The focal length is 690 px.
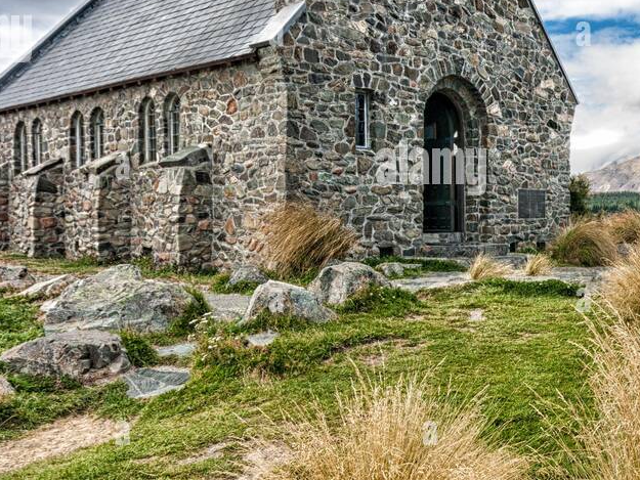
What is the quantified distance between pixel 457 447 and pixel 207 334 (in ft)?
16.6

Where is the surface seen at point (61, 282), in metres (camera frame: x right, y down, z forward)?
(-4.14, 0.68, 12.16)

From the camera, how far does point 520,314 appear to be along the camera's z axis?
8123 millimetres

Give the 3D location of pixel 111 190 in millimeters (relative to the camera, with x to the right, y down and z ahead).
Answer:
(-4898, -1207, 17545)

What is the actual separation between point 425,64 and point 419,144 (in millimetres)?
1816

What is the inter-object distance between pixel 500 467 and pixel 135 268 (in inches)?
303

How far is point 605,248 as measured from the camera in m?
13.6

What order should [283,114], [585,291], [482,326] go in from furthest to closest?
[283,114] > [585,291] > [482,326]

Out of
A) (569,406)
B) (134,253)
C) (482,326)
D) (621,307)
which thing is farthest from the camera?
(134,253)

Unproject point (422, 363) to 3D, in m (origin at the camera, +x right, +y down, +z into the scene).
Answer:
(0.95, 1.13, 6.29)

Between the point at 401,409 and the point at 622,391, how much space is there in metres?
1.09

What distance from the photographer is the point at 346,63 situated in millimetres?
13866

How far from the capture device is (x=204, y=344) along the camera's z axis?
23.1 ft

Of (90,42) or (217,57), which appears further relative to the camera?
(90,42)

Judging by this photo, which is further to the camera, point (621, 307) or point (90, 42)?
point (90, 42)

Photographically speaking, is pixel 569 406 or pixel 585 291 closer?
pixel 569 406

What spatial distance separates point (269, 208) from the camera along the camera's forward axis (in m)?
13.6

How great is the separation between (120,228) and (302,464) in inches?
607

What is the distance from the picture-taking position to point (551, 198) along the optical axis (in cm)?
1848

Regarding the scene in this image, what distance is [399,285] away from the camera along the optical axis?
11.3 m

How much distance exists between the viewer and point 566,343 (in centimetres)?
643

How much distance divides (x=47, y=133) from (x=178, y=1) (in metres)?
5.69

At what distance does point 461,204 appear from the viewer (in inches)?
667
